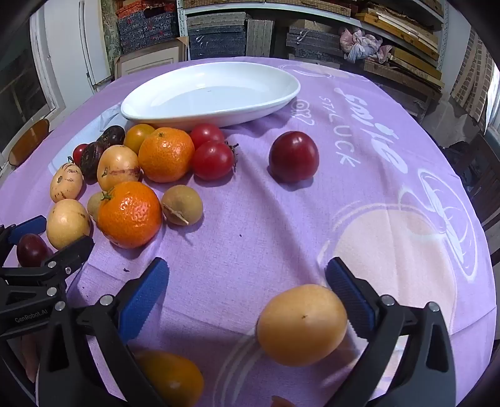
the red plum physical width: 3.9 centimeters
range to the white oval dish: 16.2 centimeters
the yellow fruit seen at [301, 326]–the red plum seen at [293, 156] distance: 11.0 centimeters
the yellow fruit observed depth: 6.9 centimeters
